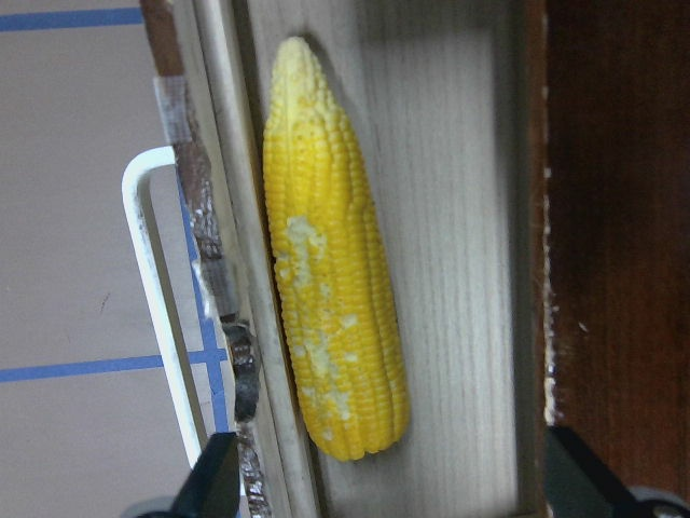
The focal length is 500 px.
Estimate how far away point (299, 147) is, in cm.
19.5
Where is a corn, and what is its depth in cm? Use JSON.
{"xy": [331, 269], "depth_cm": 20.2}
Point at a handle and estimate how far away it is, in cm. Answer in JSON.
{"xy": [137, 204], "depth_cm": 20.4}
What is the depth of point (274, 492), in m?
0.208
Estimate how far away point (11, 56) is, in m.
0.321
